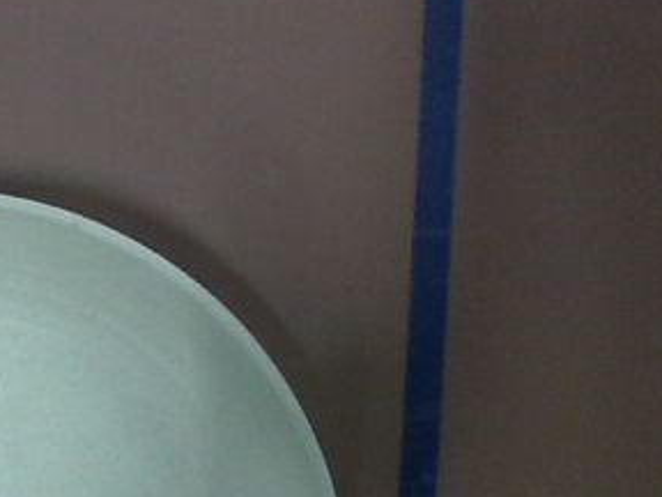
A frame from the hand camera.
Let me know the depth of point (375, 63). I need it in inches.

About 11.1 in.

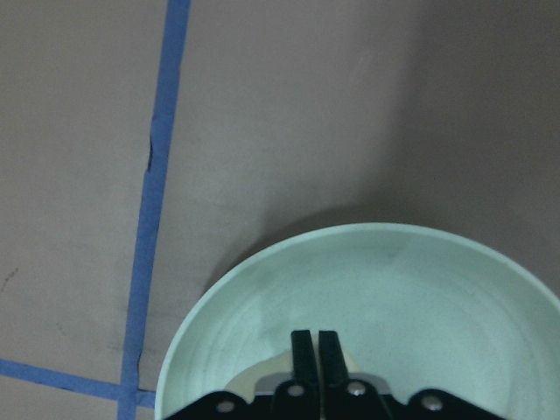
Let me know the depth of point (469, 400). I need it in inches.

About 7.8 in.

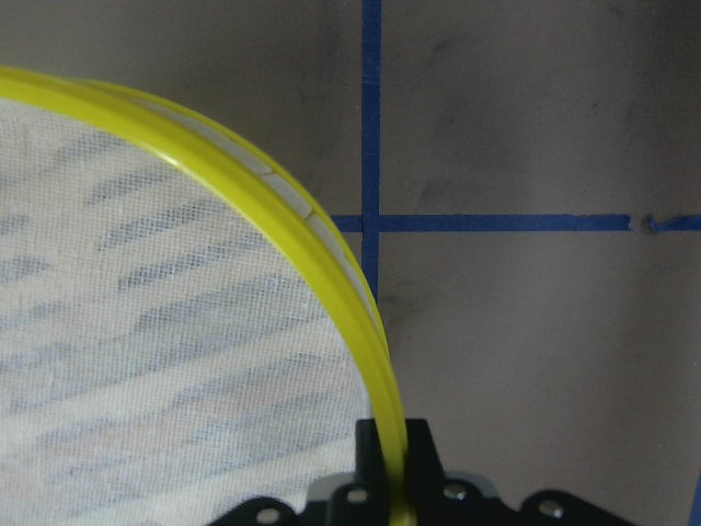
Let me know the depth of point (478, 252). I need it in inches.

About 11.8 in.

